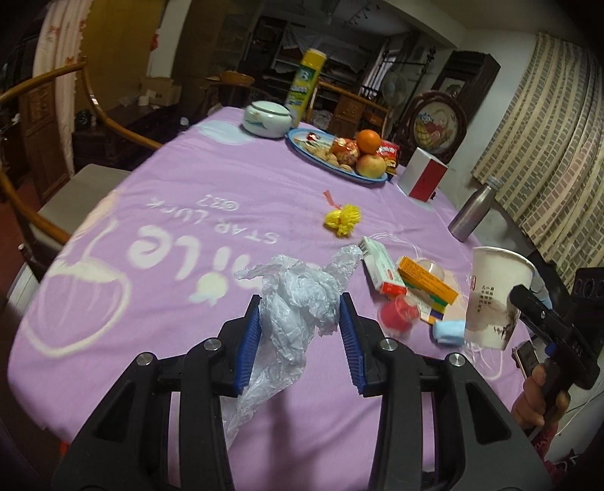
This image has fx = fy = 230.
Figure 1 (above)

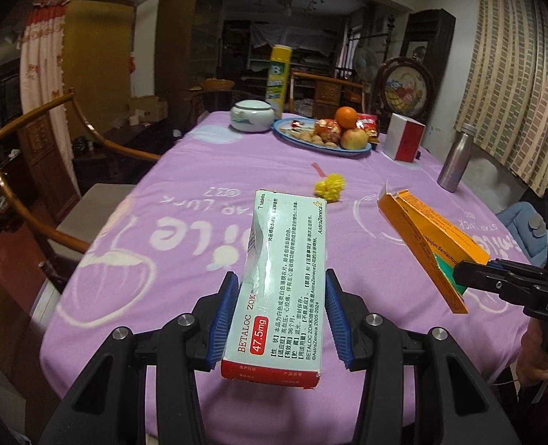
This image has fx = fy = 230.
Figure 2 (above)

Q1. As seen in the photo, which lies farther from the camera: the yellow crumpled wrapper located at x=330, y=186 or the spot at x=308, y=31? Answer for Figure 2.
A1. The spot at x=308, y=31.

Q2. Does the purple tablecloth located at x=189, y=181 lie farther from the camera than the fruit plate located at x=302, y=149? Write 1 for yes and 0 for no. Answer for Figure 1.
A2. 0

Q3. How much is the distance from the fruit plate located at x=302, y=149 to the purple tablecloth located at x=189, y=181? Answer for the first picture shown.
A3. 12.4 in.

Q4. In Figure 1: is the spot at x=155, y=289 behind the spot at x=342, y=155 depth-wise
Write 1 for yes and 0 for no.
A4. 0

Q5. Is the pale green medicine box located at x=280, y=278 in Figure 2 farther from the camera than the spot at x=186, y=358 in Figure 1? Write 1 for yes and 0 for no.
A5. 1

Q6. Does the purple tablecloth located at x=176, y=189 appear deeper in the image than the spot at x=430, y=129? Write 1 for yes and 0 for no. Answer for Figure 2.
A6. 0

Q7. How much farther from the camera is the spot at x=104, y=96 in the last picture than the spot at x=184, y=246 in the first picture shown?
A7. 46.0 in.

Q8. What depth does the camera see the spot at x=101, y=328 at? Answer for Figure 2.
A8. 6.5 in.

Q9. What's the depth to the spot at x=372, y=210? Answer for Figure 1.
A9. 19.1 in.

